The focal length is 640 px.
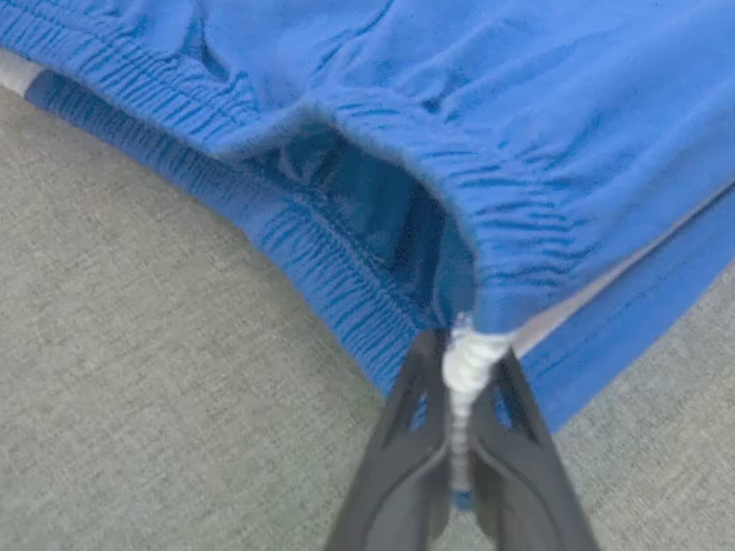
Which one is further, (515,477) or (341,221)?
(341,221)

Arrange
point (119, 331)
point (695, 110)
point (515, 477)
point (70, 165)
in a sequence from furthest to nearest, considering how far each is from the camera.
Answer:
1. point (70, 165)
2. point (119, 331)
3. point (695, 110)
4. point (515, 477)

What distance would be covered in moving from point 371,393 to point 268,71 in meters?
0.09

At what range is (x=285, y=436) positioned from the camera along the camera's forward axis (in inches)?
6.42

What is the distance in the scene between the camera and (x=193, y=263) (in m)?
0.18

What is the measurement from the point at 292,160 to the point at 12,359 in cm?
8.9

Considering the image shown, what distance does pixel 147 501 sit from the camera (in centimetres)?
15.7

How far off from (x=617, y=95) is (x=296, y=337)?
0.340 feet

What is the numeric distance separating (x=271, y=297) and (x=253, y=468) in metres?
0.05

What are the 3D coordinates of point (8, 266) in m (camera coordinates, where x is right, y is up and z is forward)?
(-0.098, 0.002, 0.183)

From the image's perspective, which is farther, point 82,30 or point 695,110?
point 82,30

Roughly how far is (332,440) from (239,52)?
113 millimetres

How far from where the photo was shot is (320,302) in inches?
6.53

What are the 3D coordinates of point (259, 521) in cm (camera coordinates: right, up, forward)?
(-2.6, -6.0, 15.5)

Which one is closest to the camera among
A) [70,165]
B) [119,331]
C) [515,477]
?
[515,477]

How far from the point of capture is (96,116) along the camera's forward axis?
0.20m

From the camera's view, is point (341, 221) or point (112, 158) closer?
point (341, 221)

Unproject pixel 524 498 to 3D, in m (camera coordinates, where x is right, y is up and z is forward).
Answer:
(0.018, -0.026, 0.071)

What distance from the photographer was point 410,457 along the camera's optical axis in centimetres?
7.8

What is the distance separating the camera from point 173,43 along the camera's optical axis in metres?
0.18

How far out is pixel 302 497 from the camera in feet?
0.52

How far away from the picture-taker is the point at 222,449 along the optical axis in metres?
0.16
